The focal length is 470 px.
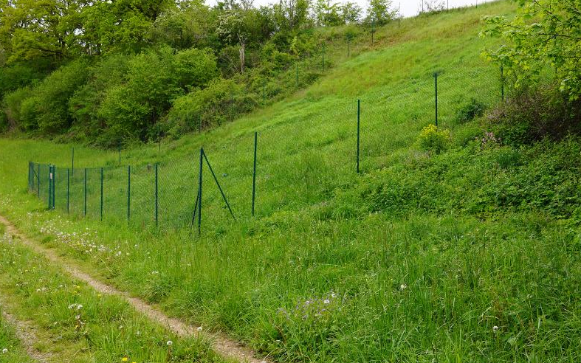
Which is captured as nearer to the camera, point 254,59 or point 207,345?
point 207,345

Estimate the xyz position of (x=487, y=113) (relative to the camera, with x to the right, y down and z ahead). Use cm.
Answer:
(552, -191, 1266)

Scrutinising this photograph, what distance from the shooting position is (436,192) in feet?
32.1

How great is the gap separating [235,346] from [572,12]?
690 cm

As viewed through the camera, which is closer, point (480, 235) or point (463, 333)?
point (463, 333)

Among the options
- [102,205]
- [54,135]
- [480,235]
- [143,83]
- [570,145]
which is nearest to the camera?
[480,235]

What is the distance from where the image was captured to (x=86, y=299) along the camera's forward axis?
22.5ft

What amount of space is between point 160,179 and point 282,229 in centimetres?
985

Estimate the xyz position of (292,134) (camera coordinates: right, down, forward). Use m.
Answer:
(0.11, -1.97, 19.43)

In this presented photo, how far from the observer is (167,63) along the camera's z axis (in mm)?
35554

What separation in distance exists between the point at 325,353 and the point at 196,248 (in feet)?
15.0

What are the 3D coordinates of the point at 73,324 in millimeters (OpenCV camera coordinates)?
(-2763, 1814, 6266)

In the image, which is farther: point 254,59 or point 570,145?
point 254,59

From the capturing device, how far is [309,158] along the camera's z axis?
14401 mm

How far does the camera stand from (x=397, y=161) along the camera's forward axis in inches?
483

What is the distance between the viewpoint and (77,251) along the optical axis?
10721 millimetres

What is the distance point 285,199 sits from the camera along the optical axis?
12039 mm

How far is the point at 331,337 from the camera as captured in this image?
5.18 meters

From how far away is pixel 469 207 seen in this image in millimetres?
8752

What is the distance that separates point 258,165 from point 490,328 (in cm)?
1254

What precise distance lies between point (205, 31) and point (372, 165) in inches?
1246

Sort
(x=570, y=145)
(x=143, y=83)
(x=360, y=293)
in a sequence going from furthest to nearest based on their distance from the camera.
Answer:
(x=143, y=83), (x=570, y=145), (x=360, y=293)

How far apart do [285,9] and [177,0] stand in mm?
11930
